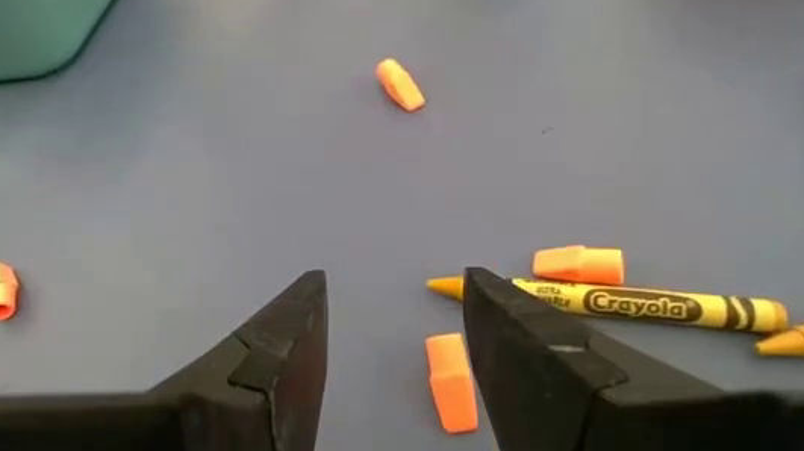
(1) Is the yellow crayon at (636, 306) within a radius of 3.1cm around the gripper fingertips? Reply YES or NO.
Solution: NO
